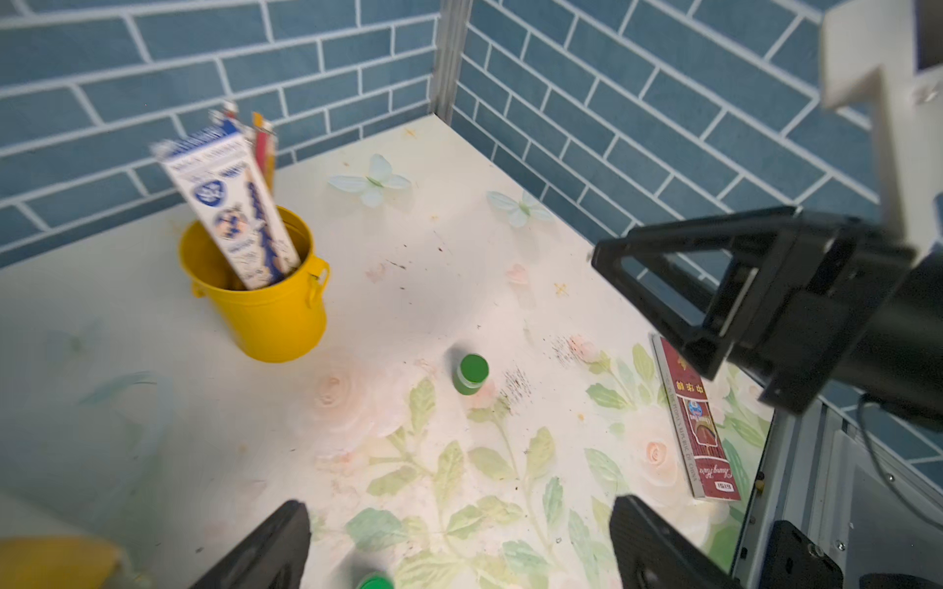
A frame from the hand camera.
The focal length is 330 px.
(1) how far forward must the claw go to be level with the green-lidded can seen at (469,377)
[A] 123 millimetres
[B] 215 millimetres
Solution: [B]
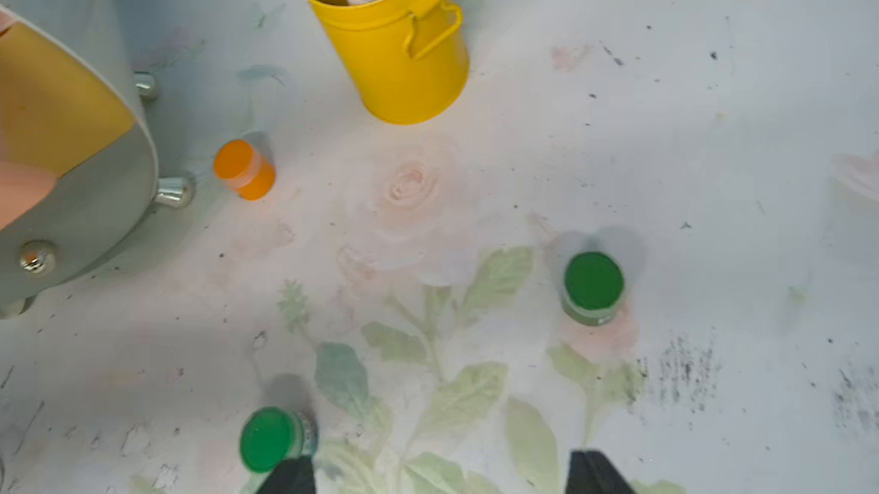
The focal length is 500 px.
(2) how far forward must the claw go to be level with the yellow bucket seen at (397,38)
[A] 179 millimetres
[B] 262 millimetres
[C] 122 millimetres
Solution: [B]
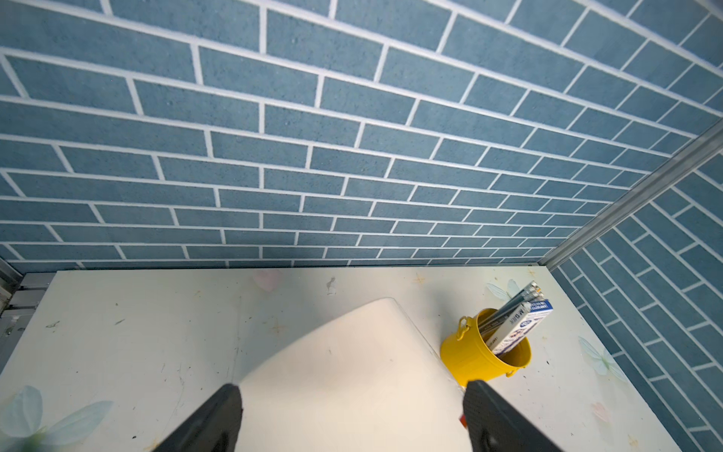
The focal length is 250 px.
(3) how far forward must the claw go to be level with the yellow bucket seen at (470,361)
[A] 105 millimetres
[B] 48 millimetres
[C] 229 millimetres
Solution: [C]
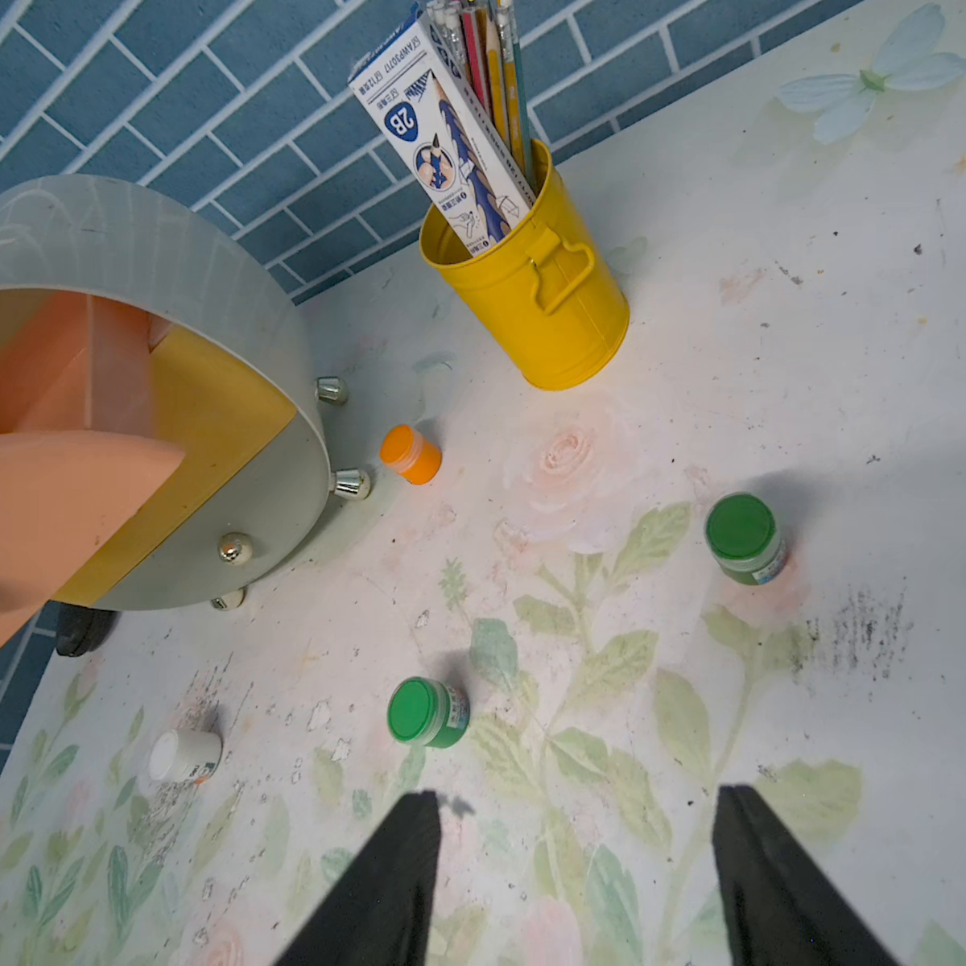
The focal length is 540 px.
(4) how far forward must the claw go to be level with the green-lidded can seen at (427,709)
[A] 101 millimetres
[B] 157 millimetres
[C] 65 millimetres
[D] 245 millimetres
Solution: [B]
